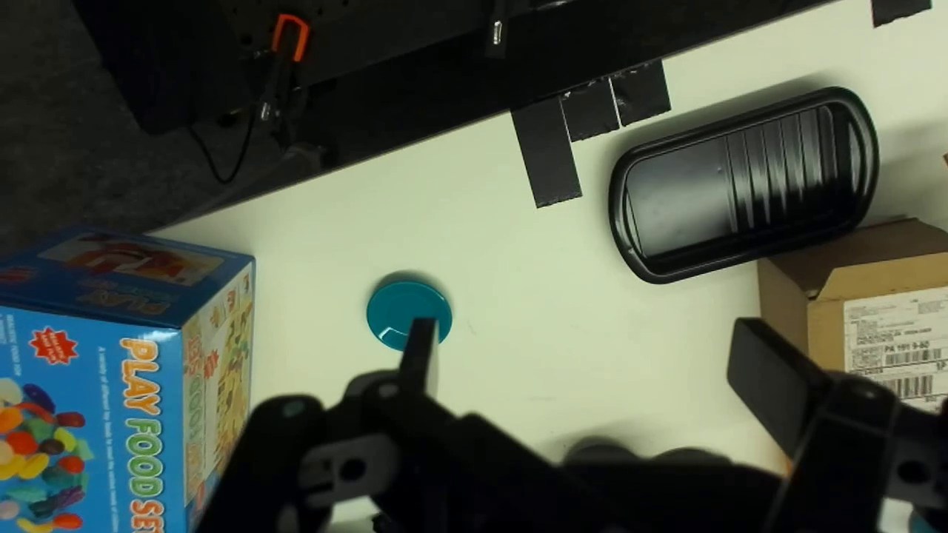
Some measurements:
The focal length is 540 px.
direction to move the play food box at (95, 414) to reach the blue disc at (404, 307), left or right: right
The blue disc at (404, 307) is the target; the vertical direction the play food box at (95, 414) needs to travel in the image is up.
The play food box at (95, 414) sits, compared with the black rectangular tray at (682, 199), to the left in the photo.
